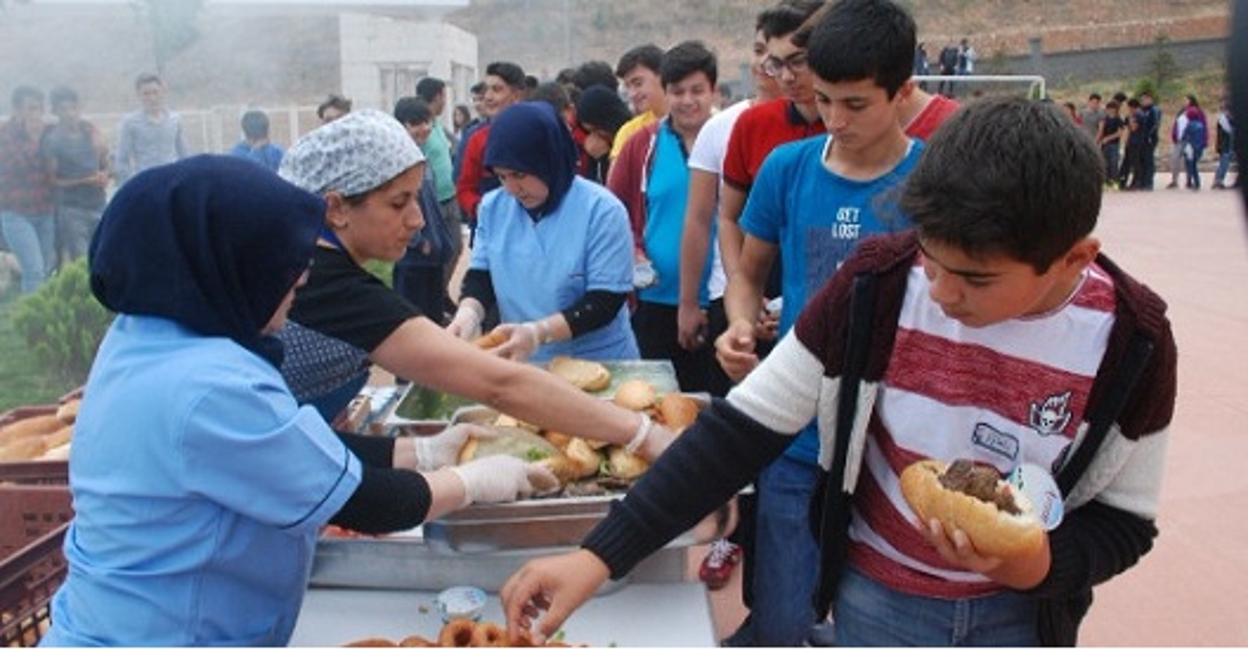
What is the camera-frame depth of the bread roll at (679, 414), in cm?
227.5
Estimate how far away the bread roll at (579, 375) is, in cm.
260.2
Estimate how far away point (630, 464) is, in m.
2.090
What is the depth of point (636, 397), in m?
2.365
